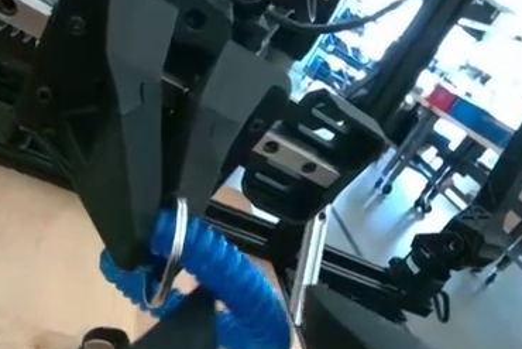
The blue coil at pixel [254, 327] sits 7 mm from the gripper's fingertips.
